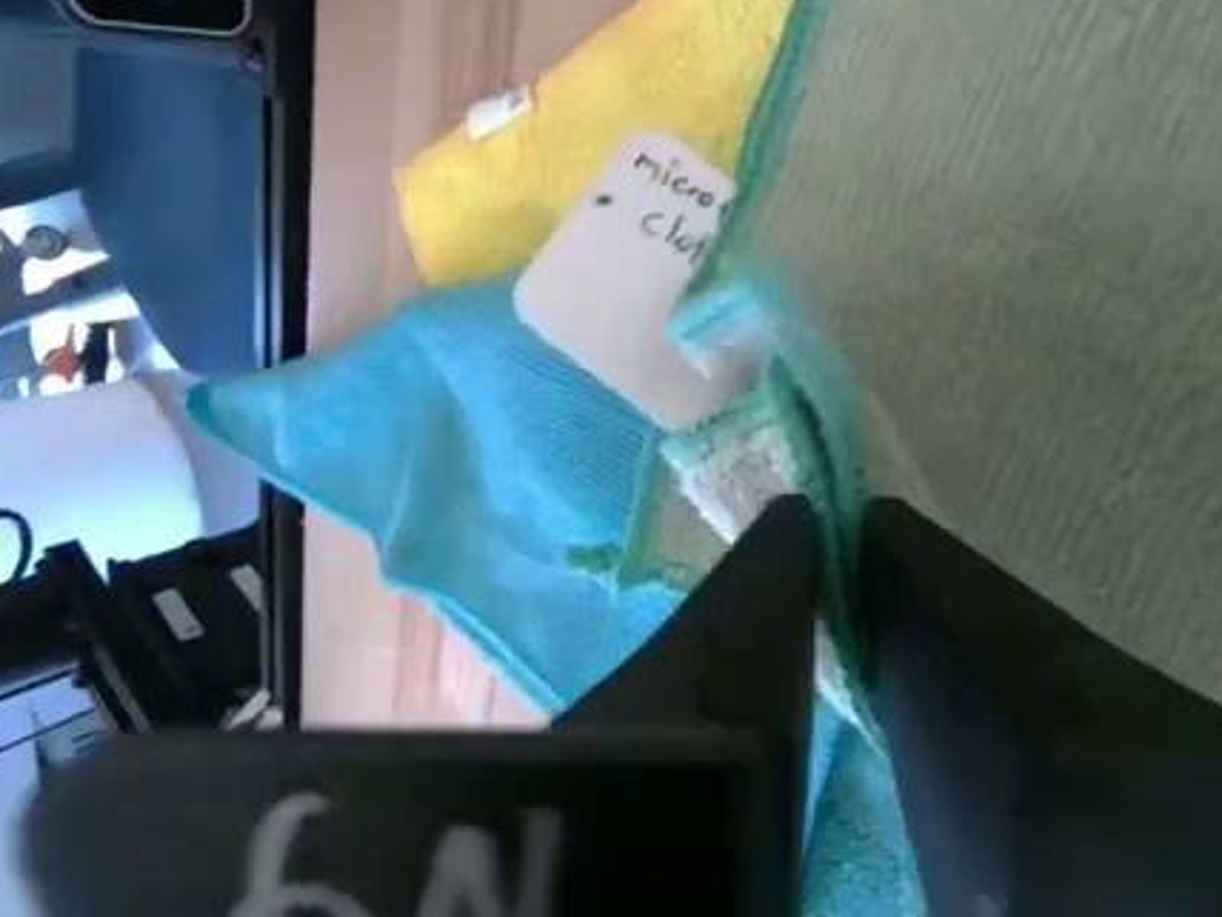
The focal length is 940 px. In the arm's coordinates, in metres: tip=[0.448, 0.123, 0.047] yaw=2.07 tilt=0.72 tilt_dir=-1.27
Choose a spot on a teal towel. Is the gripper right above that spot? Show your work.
Teal towel: at (438, 432)
Going straight down, the gripper lands at: (956, 482)
Gap right in the image ≈ -0.139 m
Gap up in the image ≈ -0.019 m, ignoring height (the point only appears above the landing spot because of the viewpoint)
Image right, in the arm's axes = (cos(yaw), sin(yaw)) = (cos(2.07), sin(2.07)) = (-0.479, 0.878)
Image up, in the arm's axes = (-sin(yaw), cos(yaw)) = (-0.878, -0.479)
Move = gap right × image right + gap up × image up = -0.139 × (-0.479, 0.878) + (-0.019) × (-0.878, -0.479) = (0.083, -0.113) m
Goal = tip + move = (0.448, 0.123) + (0.083, -0.113) = (0.531, 0.010) m
Distance to move = √(0.083² + (-0.113)²) = 0.140 m
Lined up (within 0.02 m)? 0.140 ≥ 0.02, so no
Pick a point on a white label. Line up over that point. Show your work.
White label: at (603, 284)
Going straight down, the gripper lands at: (956, 482)
Gap right in the image ≈ -0.062 m
Gap up in the image ≈ 0.025 m
Image right, in the arm's axes = (cos(yaw), sin(yaw)) = (cos(2.07), sin(2.07)) = (-0.479, 0.878)
Image up, in the arm's axes = (-sin(yaw), cos(yaw)) = (-0.878, -0.479)
Move = gap right × image right + gap up × image up = -0.062 × (-0.479, 0.878) + 0.025 × (-0.878, -0.479) = (0.008, -0.066) m
Goal = tip + move = (0.448, 0.123) + (0.008, -0.066) = (0.456, 0.057) m
Distance to move = √(0.008² + (-0.066)²) = 0.066 m
Lined up before the move (within 0.02 m)? 0.066 ≥ 0.02, so no
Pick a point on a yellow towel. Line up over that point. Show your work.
Yellow towel: at (666, 72)
Going straight down, the gripper lands at: (956, 482)
Gap right in the image ≈ -0.063 m
Gap up in the image ≈ 0.060 m
Image right, in the arm's axes = (cos(yaw), sin(yaw)) = (cos(2.07), sin(2.07)) = (-0.479, 0.878)
Image up, in the arm's axes = (-sin(yaw), cos(yaw)) = (-0.878, -0.479)
Move = gap right × image right + gap up × image up = -0.063 × (-0.479, 0.878) + 0.060 × (-0.878, -0.479) = (-0.023, -0.084) m
Goal = tip + move = (0.448, 0.123) + (-0.023, -0.084) = (0.425, 0.039) m
Distance to move = √((-0.023)² + (-0.084)²) = 0.087 m
Lined up before the move (within 0.02 m)? 0.087 ≥ 0.02, so no
